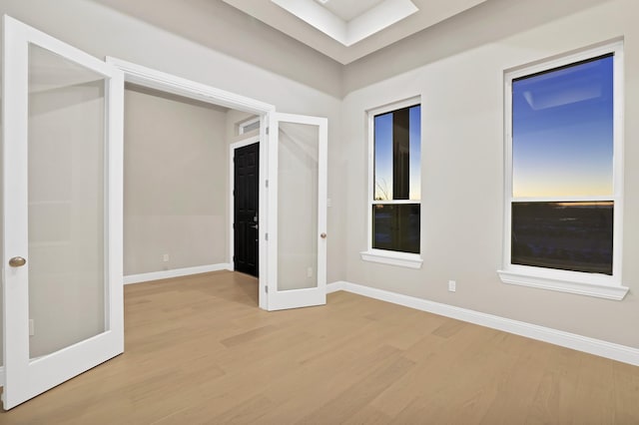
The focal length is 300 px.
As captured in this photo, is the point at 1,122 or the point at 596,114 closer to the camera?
the point at 1,122

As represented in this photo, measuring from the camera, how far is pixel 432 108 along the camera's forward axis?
3525 millimetres

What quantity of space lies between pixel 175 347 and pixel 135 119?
162 inches

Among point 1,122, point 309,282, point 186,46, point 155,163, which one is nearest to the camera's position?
point 1,122

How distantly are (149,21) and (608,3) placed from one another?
388 centimetres

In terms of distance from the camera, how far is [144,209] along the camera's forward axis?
520 centimetres

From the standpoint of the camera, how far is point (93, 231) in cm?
237

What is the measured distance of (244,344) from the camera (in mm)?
2693

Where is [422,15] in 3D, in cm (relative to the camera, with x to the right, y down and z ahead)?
(106, -202, 308)

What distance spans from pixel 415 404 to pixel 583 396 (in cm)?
112

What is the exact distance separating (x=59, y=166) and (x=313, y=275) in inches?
109

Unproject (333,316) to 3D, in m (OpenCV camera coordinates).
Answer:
(0.16, 1.18, 3.41)

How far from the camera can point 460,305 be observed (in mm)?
3301

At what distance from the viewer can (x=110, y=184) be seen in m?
2.40

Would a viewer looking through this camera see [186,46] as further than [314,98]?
No

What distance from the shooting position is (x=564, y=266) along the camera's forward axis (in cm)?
280

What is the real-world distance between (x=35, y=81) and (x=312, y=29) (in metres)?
2.58

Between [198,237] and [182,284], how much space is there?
3.92 feet

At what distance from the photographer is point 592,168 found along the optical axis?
2643mm

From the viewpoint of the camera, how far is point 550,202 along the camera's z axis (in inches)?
112

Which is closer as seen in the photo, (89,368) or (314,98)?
(89,368)

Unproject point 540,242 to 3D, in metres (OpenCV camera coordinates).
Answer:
(2.16, 0.30, 2.93)

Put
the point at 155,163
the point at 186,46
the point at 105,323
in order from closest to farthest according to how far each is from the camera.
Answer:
the point at 105,323, the point at 186,46, the point at 155,163
